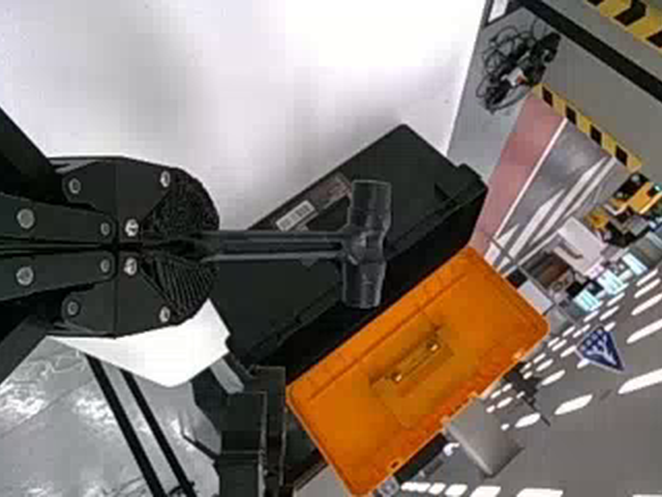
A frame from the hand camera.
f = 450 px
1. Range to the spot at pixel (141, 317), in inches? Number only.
6.4
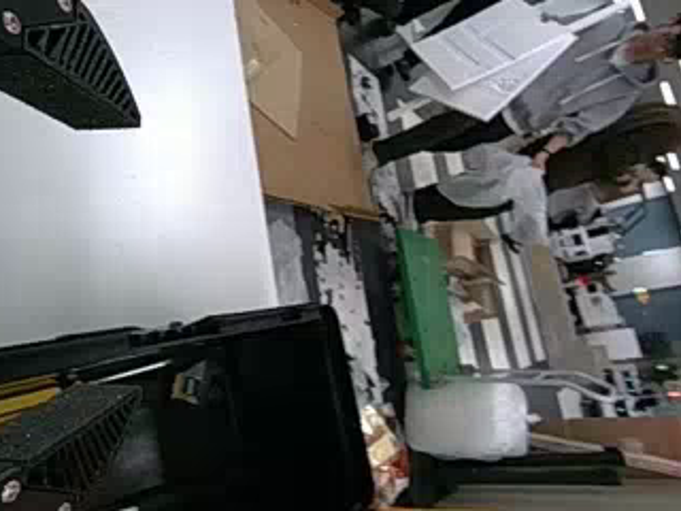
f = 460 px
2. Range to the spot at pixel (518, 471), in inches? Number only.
82.0
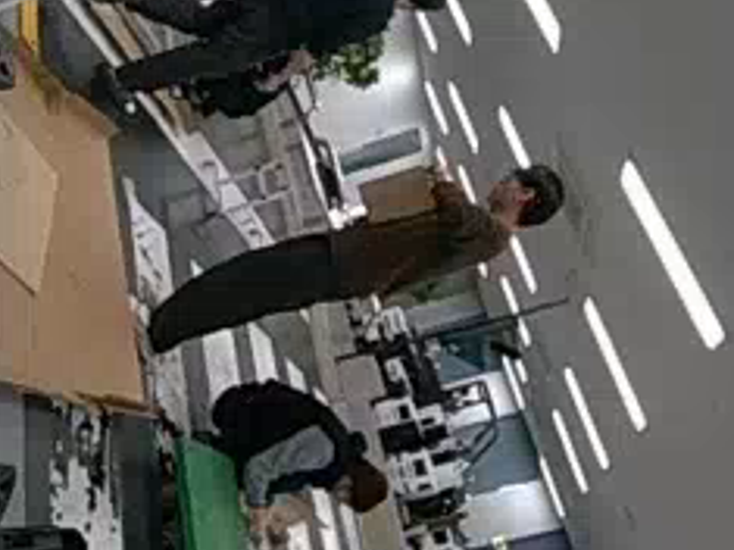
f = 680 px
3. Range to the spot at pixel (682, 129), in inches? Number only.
153.3
